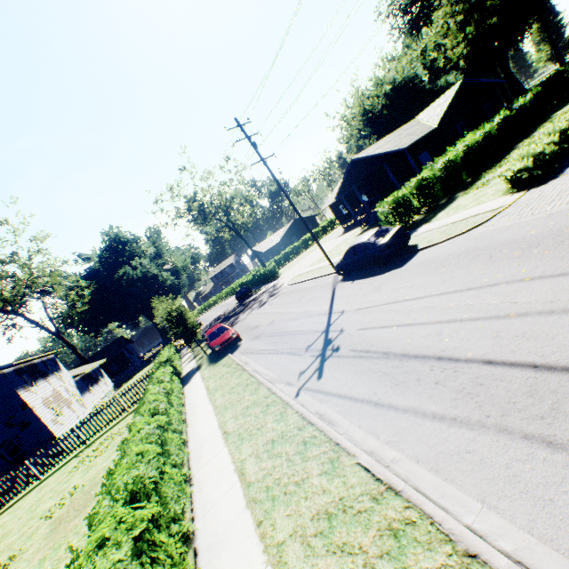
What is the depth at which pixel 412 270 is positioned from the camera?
442 inches

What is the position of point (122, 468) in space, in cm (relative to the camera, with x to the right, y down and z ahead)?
(-358, 407, 628)

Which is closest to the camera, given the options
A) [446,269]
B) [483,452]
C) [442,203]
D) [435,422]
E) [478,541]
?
[478,541]

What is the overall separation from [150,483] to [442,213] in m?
17.6

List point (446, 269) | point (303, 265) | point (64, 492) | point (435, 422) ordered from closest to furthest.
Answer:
point (435, 422) → point (446, 269) → point (64, 492) → point (303, 265)

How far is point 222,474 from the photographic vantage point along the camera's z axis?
6.80 metres

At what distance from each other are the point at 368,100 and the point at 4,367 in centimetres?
6283

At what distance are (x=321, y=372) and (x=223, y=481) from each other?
371 centimetres

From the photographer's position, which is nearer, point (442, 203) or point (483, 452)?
point (483, 452)

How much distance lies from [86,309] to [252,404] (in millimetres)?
52570

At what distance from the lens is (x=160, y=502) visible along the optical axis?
17.7ft

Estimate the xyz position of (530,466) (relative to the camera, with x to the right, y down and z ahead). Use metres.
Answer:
(2.90, 2.14, 3.35)

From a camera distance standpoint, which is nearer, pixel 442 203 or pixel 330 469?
pixel 330 469

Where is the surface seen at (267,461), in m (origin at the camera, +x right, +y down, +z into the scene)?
(-0.38, 3.86, 6.18)

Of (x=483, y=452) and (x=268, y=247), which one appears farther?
(x=268, y=247)

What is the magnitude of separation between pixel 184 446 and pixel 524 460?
30.5ft

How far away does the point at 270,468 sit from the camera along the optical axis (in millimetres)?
5934

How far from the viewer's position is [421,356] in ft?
20.7

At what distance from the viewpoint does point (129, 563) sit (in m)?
3.49

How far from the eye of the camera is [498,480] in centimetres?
343

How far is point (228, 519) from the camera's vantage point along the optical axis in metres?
5.39

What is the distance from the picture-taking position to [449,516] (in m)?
3.30

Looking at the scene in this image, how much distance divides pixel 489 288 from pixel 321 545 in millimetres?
6468
